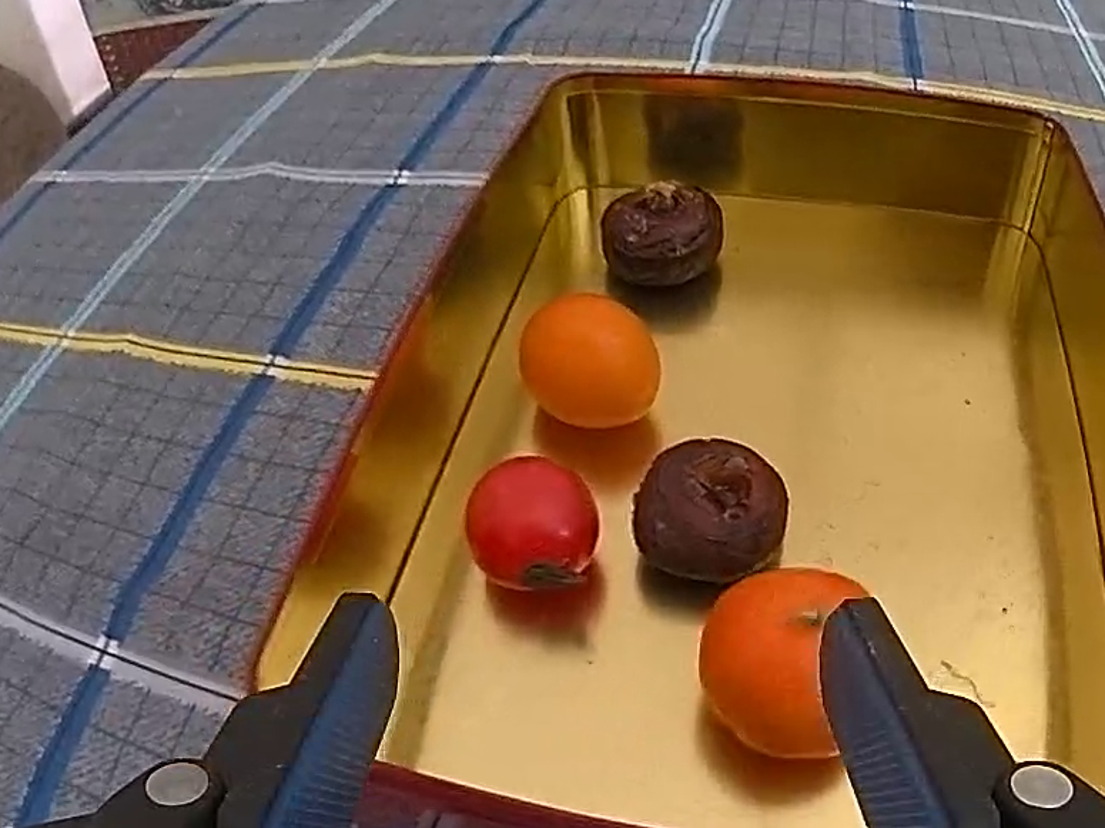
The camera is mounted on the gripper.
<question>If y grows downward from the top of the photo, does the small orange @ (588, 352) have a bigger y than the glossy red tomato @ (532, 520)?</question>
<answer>No.</answer>
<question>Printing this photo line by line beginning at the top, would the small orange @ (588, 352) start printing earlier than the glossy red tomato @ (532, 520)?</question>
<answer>Yes.</answer>
